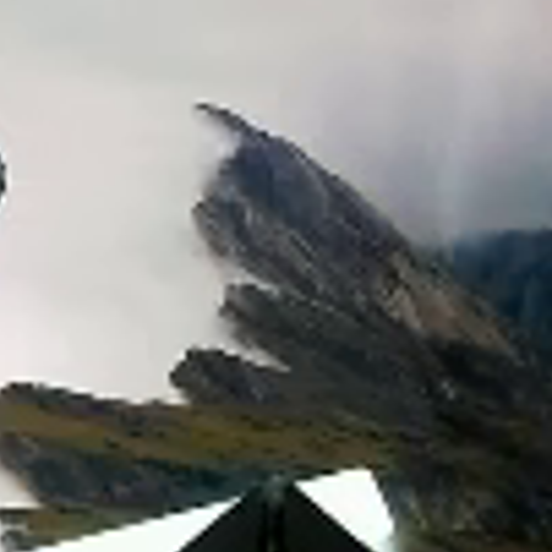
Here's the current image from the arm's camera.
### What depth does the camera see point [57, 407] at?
~0.679 m.

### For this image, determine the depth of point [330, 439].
~0.713 m.

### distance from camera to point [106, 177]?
~0.789 m.

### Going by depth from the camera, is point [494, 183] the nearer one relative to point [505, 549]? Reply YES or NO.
NO.

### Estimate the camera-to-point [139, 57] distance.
~0.864 m.

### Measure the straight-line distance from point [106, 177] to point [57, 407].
~0.169 m.

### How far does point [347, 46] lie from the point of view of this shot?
~0.917 m.

